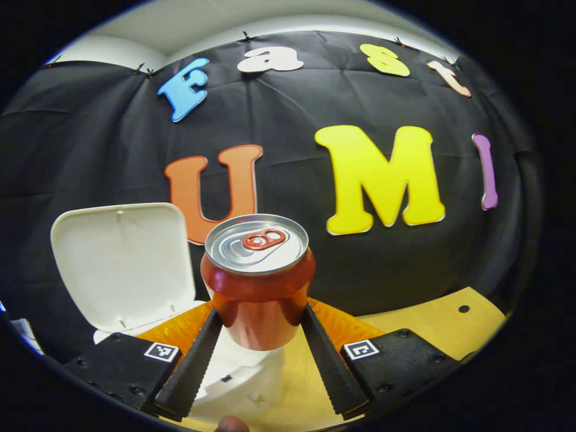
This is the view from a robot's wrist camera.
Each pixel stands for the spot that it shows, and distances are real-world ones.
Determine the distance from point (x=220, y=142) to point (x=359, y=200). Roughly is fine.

41 centimetres

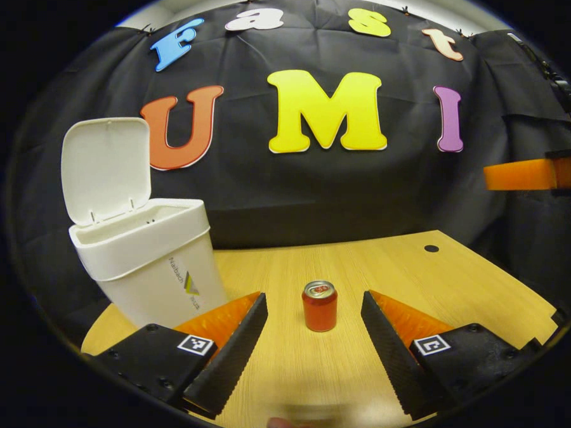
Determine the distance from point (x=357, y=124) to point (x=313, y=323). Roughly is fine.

58 centimetres

